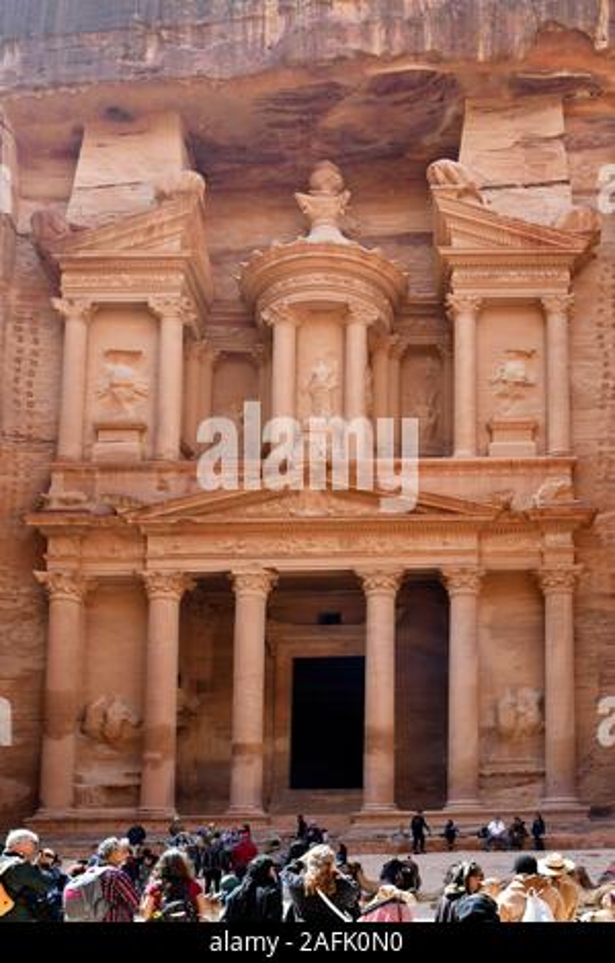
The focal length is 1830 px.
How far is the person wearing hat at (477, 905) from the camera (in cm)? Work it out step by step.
Edge pixels: (455, 910), (498, 910)
Physical span ≈ 23.3 cm
Apparent span = 498 - 455 = 43 px
Depth = focal length * physical span / apparent span = 1830 * 23.3 / 43 = 991.6 cm
